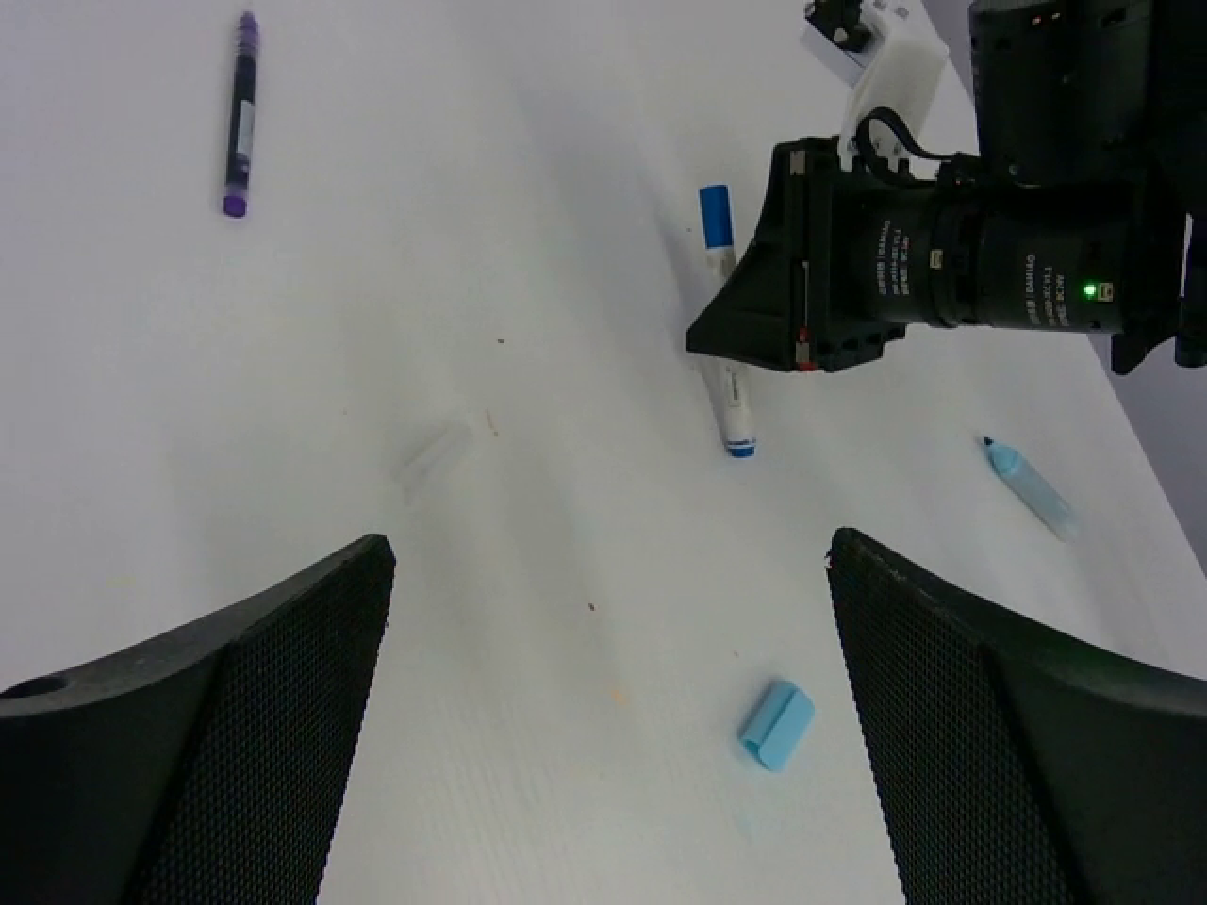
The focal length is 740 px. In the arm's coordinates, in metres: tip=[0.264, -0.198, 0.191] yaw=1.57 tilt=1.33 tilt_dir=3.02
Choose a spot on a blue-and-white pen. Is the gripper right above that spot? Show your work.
Blue-and-white pen: pixel (730, 378)
Going straight down, the gripper lands at: (402, 667)
Gap right in the image: about 0.160 m
Gap up in the image: about 0.166 m
Image right, in the arm's axes = (cos(yaw), sin(yaw)) = (cos(1.57), sin(1.57)) = (0.001, 1.000)
Image up, in the arm's axes = (-sin(yaw), cos(yaw)) = (-1.000, 0.001)
Move = gap right * image right + gap up * image up = 0.160 * (0.001, 1.000) + 0.166 * (-1.000, 0.001) = (-0.166, 0.160) m
Target = tip + move = (0.264, -0.198) + (-0.166, 0.160) = (0.098, -0.038) m
Distance to move = sqrt((-0.166)^2 + 0.160^2) = 0.231 m
Lined up (within 0.02 m)? 0.231 >= 0.02, so no
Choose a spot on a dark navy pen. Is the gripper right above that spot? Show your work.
Dark navy pen: pixel (249, 29)
Going straight down, the gripper lands at: (402, 667)
Gap right in the image: about -0.111 m
Gap up in the image: about 0.289 m
Image right, in the arm's axes = (cos(yaw), sin(yaw)) = (cos(1.57), sin(1.57)) = (0.001, 1.000)
Image up, in the arm's axes = (-sin(yaw), cos(yaw)) = (-1.000, 0.001)
Move = gap right * image right + gap up * image up = -0.111 * (0.001, 1.000) + 0.289 * (-1.000, 0.001) = (-0.289, -0.111) m
Target = tip + move = (0.264, -0.198) + (-0.289, -0.111) = (-0.025, -0.309) m
Distance to move = sqrt((-0.289)^2 + (-0.111)^2) = 0.310 m
Lined up (within 0.02 m)? 0.310 >= 0.02, so no
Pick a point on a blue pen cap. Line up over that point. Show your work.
Blue pen cap: pixel (719, 202)
Going straight down, the gripper lands at: (402, 667)
Gap right in the image: about 0.124 m
Gap up in the image: about 0.238 m
Image right, in the arm's axes = (cos(yaw), sin(yaw)) = (cos(1.57), sin(1.57)) = (0.001, 1.000)
Image up, in the arm's axes = (-sin(yaw), cos(yaw)) = (-1.000, 0.001)
Move = gap right * image right + gap up * image up = 0.124 * (0.001, 1.000) + 0.238 * (-1.000, 0.001) = (-0.238, 0.124) m
Target = tip + move = (0.264, -0.198) + (-0.238, 0.124) = (0.026, -0.074) m
Distance to move = sqrt((-0.238)^2 + 0.124^2) = 0.268 m
Lined up before the move (within 0.02 m)? 0.268 >= 0.02, so no
